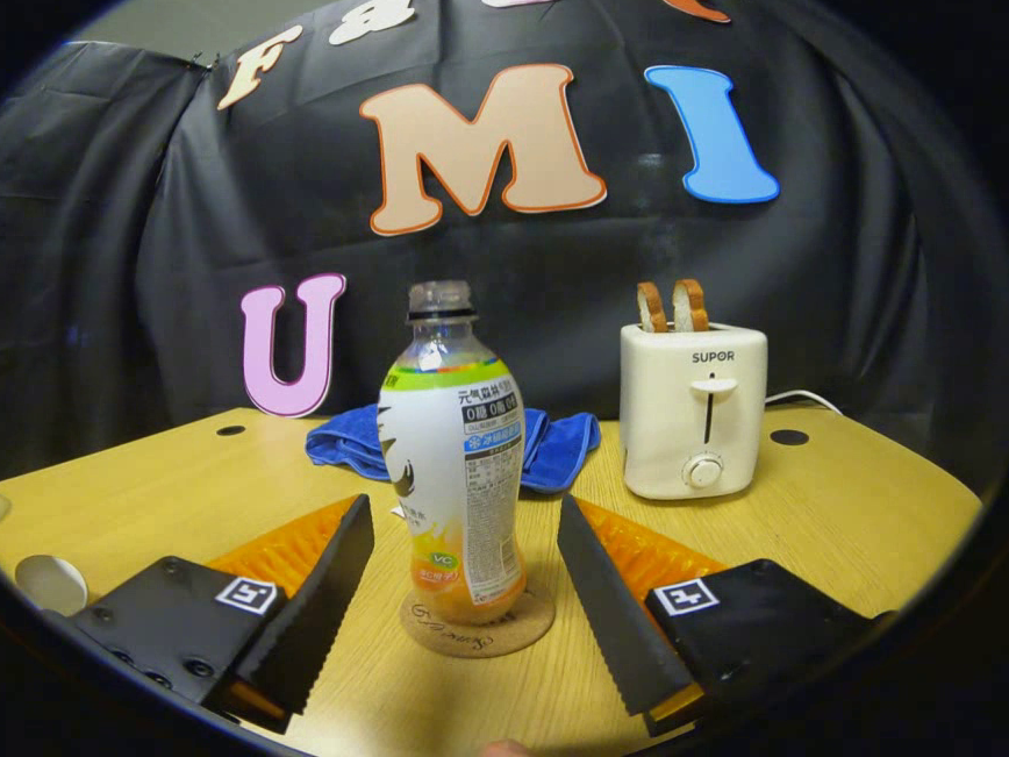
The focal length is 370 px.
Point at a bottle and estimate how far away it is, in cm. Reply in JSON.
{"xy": [452, 427], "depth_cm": 12.0}
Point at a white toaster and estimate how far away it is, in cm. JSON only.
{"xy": [689, 371], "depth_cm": 23.7}
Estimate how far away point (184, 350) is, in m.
0.66
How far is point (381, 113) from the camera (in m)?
0.52
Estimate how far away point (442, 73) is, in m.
0.48
